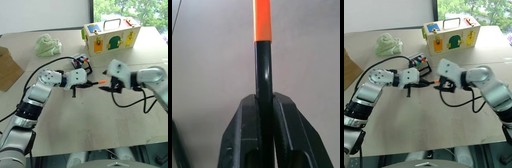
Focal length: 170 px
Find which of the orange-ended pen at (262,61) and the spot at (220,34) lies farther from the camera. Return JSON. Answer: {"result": "spot at (220,34)"}
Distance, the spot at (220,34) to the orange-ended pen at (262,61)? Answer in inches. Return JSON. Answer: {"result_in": 5.4}
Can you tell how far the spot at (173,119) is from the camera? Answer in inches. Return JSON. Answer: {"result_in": 6.9}
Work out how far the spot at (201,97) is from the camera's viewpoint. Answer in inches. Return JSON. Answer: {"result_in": 7.1}
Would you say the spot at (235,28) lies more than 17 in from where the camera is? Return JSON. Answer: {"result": false}
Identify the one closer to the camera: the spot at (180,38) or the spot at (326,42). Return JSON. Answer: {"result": "spot at (326,42)"}
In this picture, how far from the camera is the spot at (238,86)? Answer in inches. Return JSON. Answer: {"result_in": 6.8}
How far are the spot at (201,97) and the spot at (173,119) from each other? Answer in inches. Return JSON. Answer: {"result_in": 1.5}
